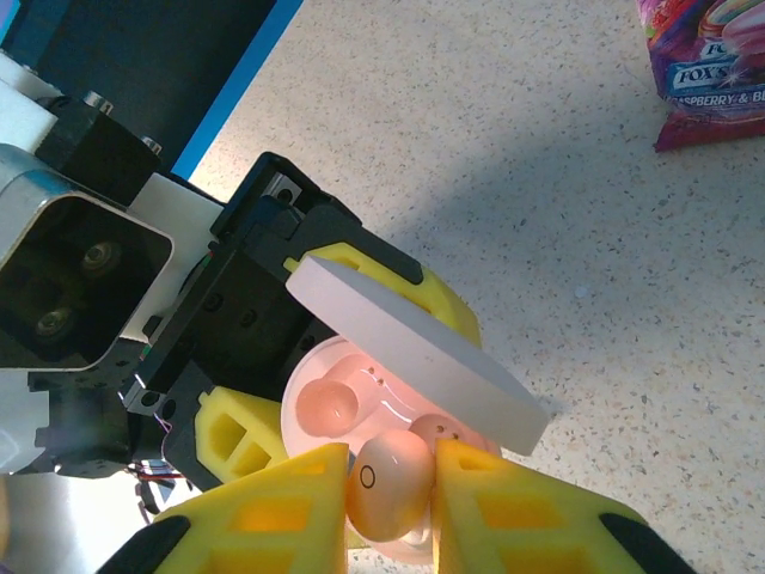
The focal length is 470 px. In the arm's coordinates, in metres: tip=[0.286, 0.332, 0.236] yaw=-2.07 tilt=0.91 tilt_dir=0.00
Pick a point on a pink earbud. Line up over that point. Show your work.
Pink earbud: pixel (385, 477)
Where the gripper would land: (391, 465)
Offset right in the image ≈ 0.005 m
Offset up in the image ≈ -0.002 m
Image right, in the arm's axes = (cos(yaw), sin(yaw)) = (cos(-2.07), sin(-2.07)) = (-0.479, -0.878)
Image up, in the arm's axes = (-sin(yaw), cos(yaw)) = (0.878, -0.479)
Move = offset right × image right + offset up × image up = 0.005 × (-0.479, -0.878) + (-0.002) × (0.878, -0.479) = (-0.004, -0.003) m
Target = tip + move = (0.286, 0.332) + (-0.004, -0.003) = (0.282, 0.329) m
Distance to move = √((-0.004)² + (-0.003)²) = 0.005 m
Lined up to begin with (within 0.02 m)? 0.005 < 0.02, so yes
